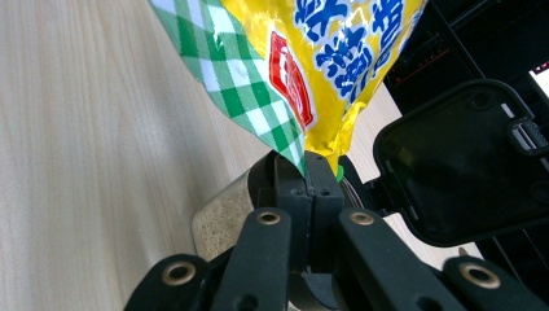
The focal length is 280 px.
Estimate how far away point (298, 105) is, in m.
0.10
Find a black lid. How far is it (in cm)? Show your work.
Pixel: (460, 152)
Endpoints: (443, 94), (480, 237)
Size in the image = sqrt((480 - 443)^2 + (237 - 94)^2) = 148 px
Real size ≈ 7.5 cm
Distance from the camera = focal length * real size / size in the image = 280 * 7.5 / 148 = 14.2 cm
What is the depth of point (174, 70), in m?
0.23
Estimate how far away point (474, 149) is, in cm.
14.0
